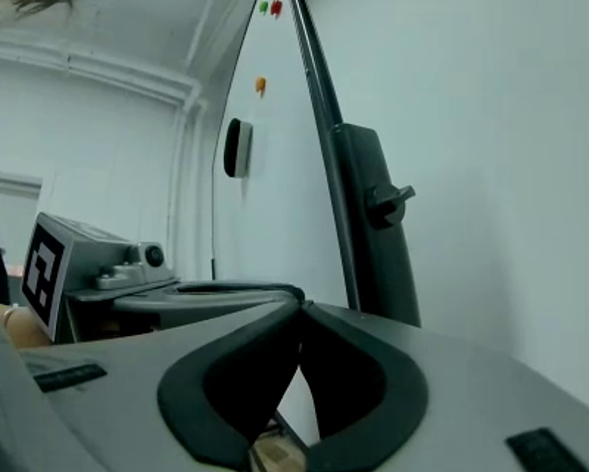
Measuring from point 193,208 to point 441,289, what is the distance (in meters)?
1.855

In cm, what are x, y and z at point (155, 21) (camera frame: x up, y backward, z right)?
(202.2, -135.0, -145.4)

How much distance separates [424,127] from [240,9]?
1947 millimetres

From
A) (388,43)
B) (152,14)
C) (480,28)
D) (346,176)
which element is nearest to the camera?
(346,176)

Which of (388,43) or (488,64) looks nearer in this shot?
(488,64)

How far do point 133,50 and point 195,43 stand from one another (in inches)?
31.75

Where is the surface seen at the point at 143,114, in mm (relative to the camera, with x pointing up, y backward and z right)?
(1051, -1631, -1429)

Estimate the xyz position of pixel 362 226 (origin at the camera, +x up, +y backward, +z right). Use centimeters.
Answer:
(0.5, -11.9, 3.7)

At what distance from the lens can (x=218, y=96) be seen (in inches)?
82.87

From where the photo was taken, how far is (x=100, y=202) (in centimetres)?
141.5

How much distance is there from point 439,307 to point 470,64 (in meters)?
0.782

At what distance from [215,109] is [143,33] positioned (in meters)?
1.174

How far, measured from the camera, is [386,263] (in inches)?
4.65

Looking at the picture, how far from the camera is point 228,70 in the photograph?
2.034 m

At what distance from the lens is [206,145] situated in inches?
78.10

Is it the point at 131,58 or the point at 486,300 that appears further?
the point at 131,58

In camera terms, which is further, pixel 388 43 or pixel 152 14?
pixel 152 14

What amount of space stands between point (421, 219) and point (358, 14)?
41.95 inches

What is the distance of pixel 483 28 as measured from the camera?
1.241 ft

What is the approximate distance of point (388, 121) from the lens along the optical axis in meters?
0.708

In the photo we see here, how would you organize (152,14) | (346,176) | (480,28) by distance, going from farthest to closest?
1. (152,14)
2. (480,28)
3. (346,176)

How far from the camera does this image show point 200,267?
6.065 ft

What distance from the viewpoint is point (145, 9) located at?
1.191m
